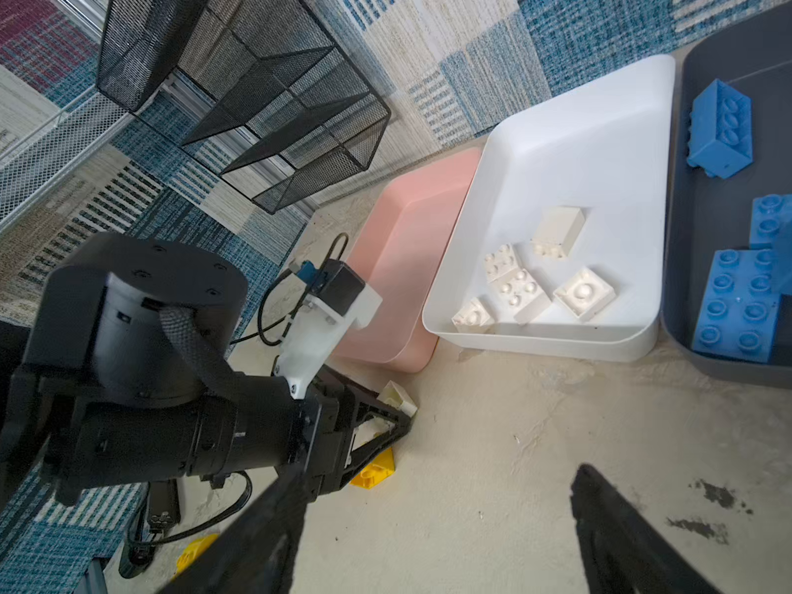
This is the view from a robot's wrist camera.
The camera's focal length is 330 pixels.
Would you be wrong to say the small white square brick near (x=586, y=293) is in neither the centre nor the left of the picture? Format: JSON
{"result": "no"}
When packing items in order from the camera's right side to its left side, would the gripper be packed after the small white square brick near (x=586, y=293)? Format: JSON
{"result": "yes"}
